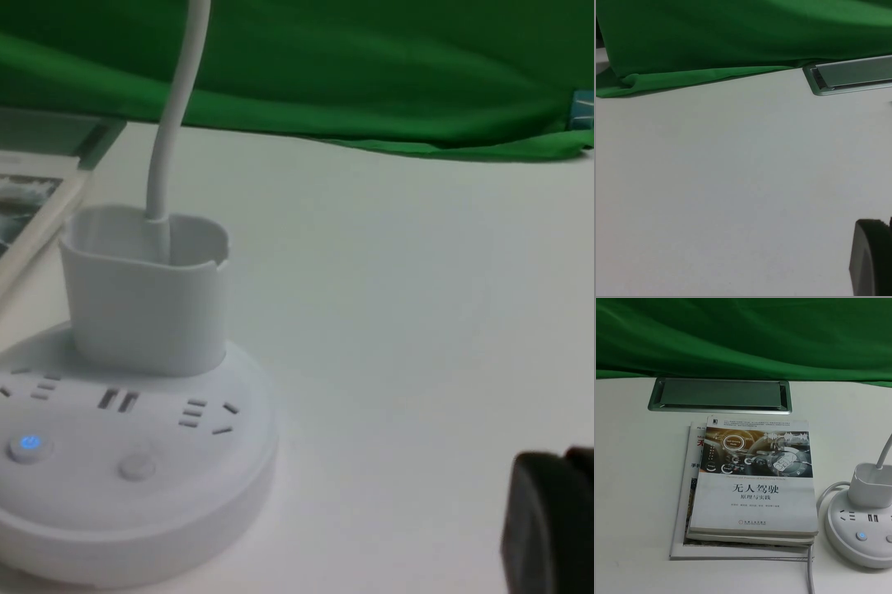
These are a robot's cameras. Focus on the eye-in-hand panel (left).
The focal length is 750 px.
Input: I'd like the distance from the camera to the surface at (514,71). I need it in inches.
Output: Maybe 24.3 in.
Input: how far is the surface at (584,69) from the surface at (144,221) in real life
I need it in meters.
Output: Close to 0.447 m.
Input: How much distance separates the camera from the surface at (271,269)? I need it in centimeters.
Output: Maybe 45.4 cm.
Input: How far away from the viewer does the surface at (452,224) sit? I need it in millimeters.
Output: Its depth is about 522 mm.
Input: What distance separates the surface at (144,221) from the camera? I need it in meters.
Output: About 0.314 m from the camera.
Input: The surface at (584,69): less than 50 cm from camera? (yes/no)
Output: no
